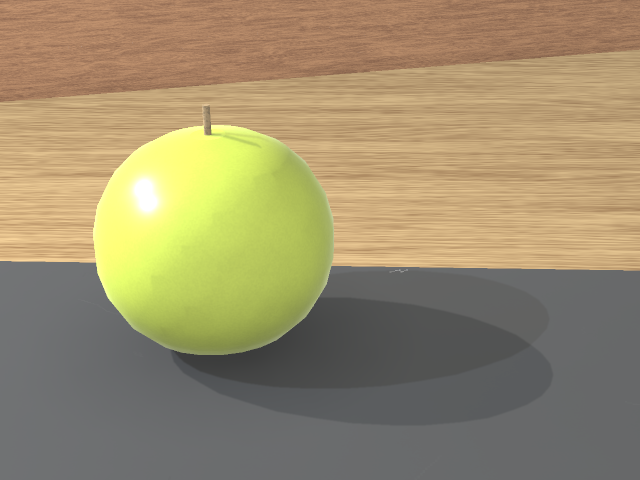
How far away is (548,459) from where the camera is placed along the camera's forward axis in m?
0.34

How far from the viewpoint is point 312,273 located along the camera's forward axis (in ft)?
1.26

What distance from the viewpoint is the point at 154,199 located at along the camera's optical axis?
0.37m

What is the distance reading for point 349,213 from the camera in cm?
265.7

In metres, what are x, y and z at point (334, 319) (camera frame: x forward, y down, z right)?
(0.429, 0.029, 0.005)

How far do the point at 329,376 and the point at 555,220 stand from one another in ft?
7.40

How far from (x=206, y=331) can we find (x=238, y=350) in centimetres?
1.9

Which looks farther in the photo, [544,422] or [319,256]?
[319,256]

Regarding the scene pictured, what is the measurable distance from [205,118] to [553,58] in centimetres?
357.8

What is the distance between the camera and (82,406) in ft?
1.24

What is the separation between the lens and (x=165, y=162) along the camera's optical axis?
376 millimetres

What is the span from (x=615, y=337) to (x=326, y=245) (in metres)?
0.11

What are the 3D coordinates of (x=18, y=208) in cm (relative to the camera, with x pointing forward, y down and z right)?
(274.2, -7.3, -70.3)

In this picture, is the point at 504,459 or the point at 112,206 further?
the point at 112,206

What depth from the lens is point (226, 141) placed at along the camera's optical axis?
384mm

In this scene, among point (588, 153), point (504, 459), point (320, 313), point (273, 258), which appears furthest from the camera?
point (588, 153)

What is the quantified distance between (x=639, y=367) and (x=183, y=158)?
6.52 inches

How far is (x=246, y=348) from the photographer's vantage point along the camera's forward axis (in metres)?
0.39

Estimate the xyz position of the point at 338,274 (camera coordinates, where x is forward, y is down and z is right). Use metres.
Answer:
(0.465, 0.014, 0.007)

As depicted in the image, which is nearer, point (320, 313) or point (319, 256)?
point (319, 256)

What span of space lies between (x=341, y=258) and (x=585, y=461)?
6.860 ft

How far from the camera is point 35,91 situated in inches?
140.03

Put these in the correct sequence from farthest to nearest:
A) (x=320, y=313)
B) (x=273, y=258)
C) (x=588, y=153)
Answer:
(x=588, y=153) → (x=320, y=313) → (x=273, y=258)
